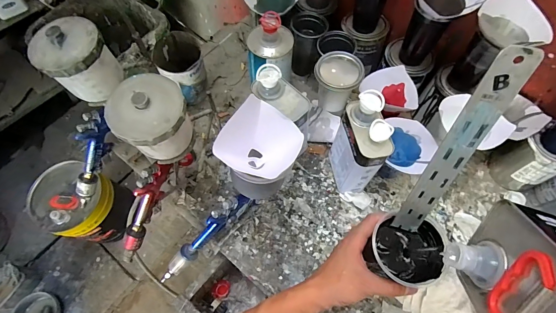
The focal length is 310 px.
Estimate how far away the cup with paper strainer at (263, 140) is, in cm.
45.4
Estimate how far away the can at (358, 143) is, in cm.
59.9
